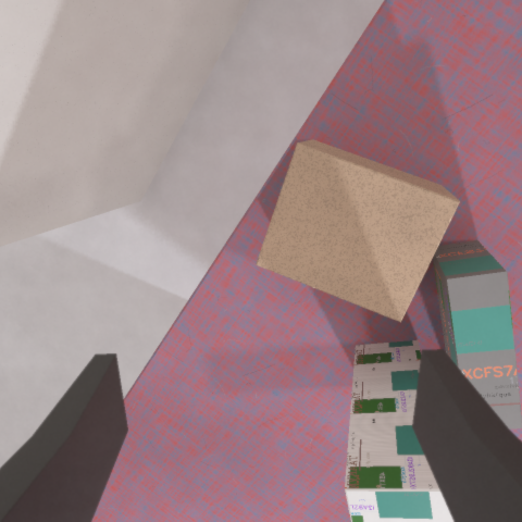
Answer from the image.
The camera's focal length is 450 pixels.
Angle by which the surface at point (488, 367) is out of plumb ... 90°
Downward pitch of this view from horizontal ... 69°
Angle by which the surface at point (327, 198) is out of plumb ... 90°
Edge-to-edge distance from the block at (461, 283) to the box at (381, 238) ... 1.2 centimetres
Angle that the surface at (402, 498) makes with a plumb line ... 90°
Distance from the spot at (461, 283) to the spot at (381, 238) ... 4.9 centimetres
